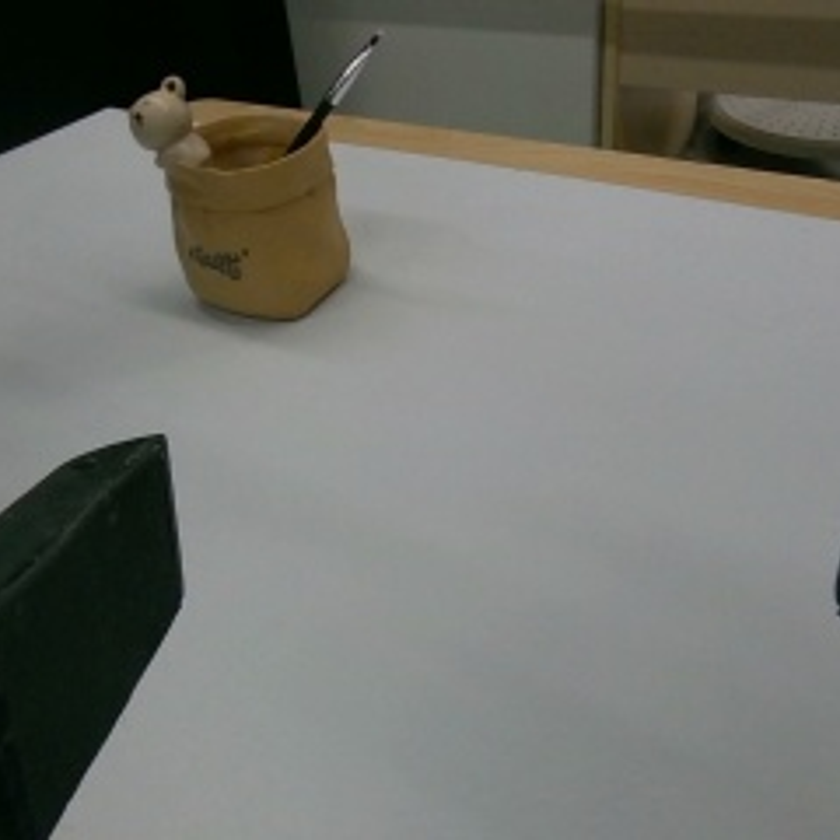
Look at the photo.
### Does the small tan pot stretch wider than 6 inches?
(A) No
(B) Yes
A

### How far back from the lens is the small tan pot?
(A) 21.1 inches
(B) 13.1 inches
B

